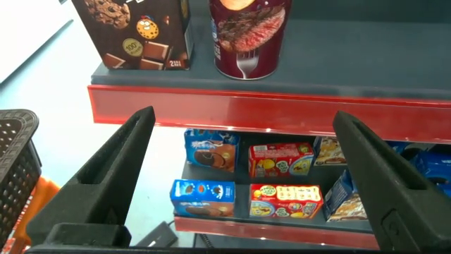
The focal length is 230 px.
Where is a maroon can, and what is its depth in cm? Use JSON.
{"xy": [248, 20], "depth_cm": 17.9}
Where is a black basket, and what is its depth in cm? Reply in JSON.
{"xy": [19, 159], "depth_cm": 25.9}
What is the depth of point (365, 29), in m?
0.28
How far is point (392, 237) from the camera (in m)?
0.08
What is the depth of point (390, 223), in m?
0.08
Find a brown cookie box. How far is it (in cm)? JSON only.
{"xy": [135, 48], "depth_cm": 21.4}
